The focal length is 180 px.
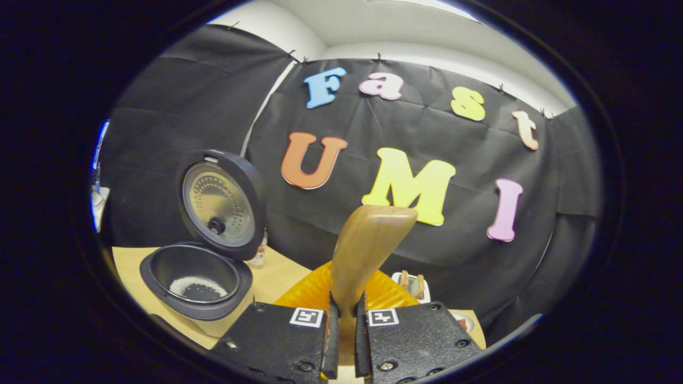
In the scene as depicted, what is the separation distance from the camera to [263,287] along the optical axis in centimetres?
41.4

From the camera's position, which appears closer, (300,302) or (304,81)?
(300,302)

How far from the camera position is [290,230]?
29.82 inches

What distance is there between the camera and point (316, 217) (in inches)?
29.24

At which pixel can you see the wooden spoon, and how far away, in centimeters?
[368,246], 7.4 centimeters

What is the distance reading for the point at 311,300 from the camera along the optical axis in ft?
0.275

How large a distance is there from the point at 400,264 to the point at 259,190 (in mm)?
621

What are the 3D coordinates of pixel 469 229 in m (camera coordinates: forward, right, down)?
(0.551, 0.526, 0.160)

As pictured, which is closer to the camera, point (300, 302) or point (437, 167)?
point (300, 302)

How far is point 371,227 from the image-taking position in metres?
0.073

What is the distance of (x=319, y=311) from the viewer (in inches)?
2.57

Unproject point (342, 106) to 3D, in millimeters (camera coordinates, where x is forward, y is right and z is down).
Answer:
(776, -3, -527)

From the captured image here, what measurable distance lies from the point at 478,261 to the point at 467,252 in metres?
0.087

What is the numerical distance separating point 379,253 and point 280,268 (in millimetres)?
627

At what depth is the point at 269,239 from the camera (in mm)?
771

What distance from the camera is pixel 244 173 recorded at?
9.17 inches

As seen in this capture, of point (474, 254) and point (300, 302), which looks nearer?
point (300, 302)

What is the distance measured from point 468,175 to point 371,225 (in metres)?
0.760
